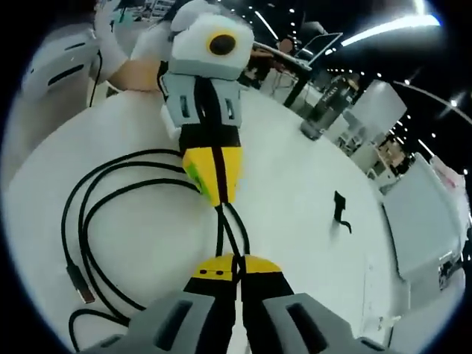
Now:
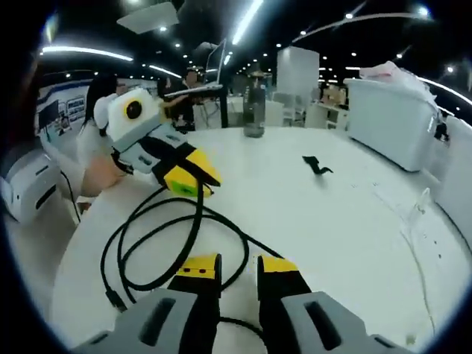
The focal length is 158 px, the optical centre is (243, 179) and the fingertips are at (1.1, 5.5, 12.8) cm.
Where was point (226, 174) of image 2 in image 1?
[256, 156]
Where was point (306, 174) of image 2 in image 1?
[327, 214]
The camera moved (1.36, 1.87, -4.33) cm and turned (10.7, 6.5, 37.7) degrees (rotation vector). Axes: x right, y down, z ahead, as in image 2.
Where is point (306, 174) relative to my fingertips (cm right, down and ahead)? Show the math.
Match in image 1: (327, 214)
Lens distortion: too large to triangulate
Depth ≈ 29.9 cm
Right of the camera ≈ 12.7 cm
Down from the camera ≈ -0.9 cm
Offset = (right, down, depth) − fingertips = (12.7, -0.9, 29.9) − (1.1, 5.5, 12.8) = (11.6, -6.4, 17.1) cm
Between the fingers? no
